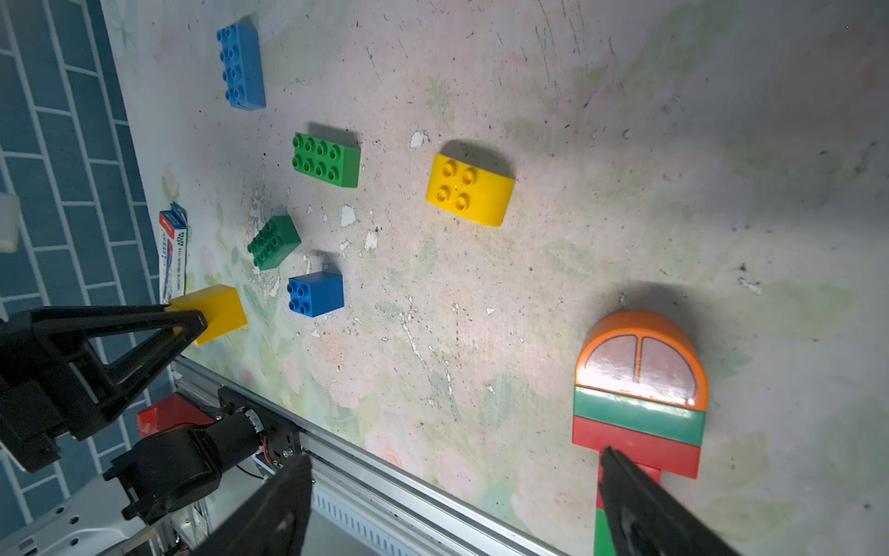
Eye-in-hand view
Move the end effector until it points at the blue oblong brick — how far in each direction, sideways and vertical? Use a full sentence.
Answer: You point straight at the blue oblong brick after moving 207 millimetres to the left and 131 millimetres up.
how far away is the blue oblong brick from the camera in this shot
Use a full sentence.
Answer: The camera sees the blue oblong brick at a depth of 309 millimetres.
